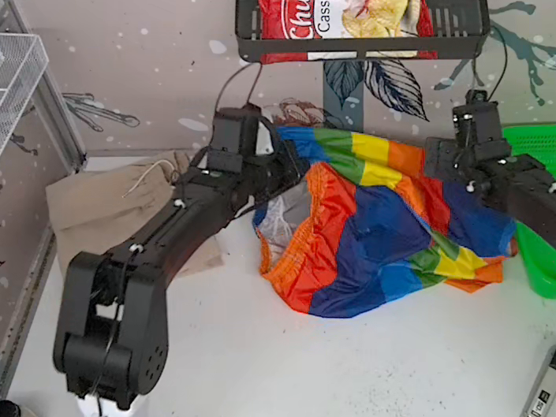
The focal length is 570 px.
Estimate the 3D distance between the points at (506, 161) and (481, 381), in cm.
36.6
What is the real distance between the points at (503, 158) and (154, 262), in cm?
47.6
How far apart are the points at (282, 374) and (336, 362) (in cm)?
8.9
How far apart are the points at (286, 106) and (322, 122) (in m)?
0.09
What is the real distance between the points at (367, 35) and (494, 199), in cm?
34.0
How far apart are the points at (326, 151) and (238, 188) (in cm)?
31.2
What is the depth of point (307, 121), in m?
1.25
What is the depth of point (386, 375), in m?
0.92
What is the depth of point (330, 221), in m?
1.00
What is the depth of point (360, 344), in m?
0.96
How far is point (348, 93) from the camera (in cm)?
119.9
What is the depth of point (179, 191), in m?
0.69
